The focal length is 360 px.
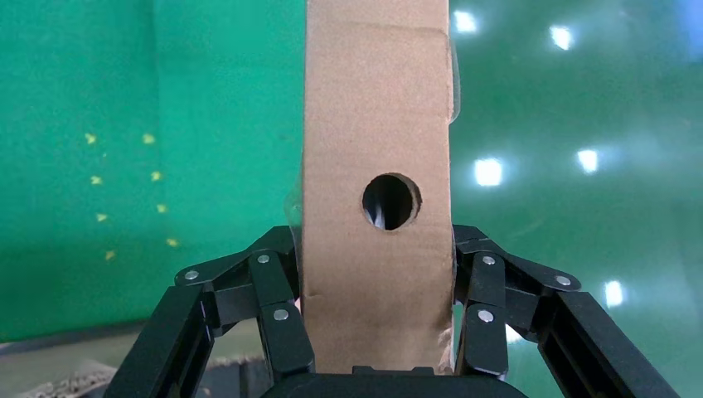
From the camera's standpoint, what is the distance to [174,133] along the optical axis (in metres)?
0.514

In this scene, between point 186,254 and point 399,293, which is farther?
point 186,254

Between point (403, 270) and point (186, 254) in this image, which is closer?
point (403, 270)

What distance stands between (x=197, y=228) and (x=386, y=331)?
0.458 meters

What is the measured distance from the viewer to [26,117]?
46.5cm

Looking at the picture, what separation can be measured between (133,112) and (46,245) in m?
0.204

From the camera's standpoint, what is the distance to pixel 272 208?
1.799 ft

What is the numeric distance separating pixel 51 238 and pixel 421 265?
53.1 cm

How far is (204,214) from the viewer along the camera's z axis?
0.516 m

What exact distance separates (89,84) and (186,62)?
128 millimetres

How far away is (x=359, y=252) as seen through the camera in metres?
0.116

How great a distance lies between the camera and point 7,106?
1.509 feet

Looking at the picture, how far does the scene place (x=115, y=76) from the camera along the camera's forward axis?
500 mm

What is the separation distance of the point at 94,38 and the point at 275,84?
25.2 cm

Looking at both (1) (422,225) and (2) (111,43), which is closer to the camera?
(1) (422,225)

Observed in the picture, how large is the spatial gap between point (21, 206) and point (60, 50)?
0.213m

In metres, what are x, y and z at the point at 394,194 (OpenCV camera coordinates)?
(0.014, -0.003, 0.124)

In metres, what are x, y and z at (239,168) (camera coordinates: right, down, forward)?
(-0.171, -0.051, 0.539)

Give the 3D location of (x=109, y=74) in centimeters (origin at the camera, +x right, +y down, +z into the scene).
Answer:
(-33.9, -17.9, 49.8)

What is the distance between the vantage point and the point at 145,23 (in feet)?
1.712

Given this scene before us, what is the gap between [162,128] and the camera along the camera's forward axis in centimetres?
51.0
